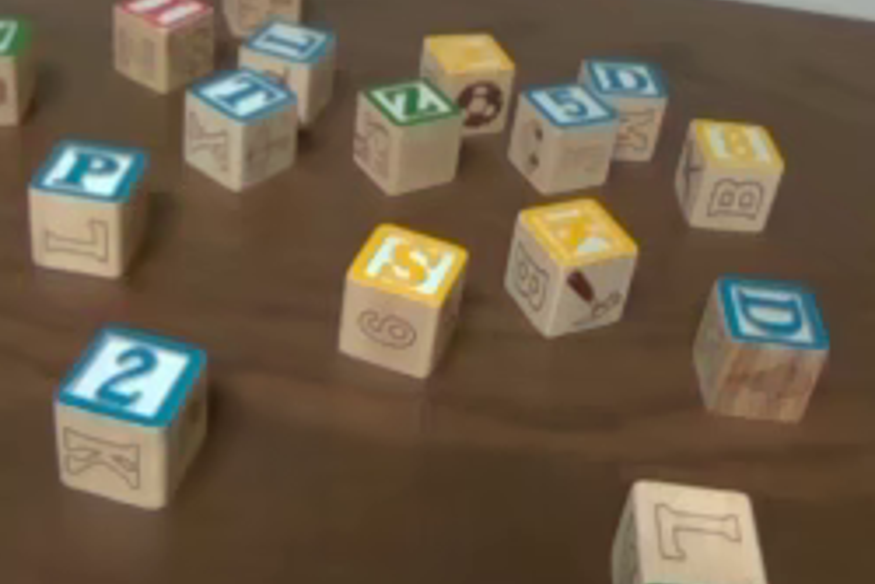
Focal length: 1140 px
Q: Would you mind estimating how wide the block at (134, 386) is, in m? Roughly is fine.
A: 0.04 m
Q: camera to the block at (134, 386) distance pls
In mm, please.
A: 284 mm
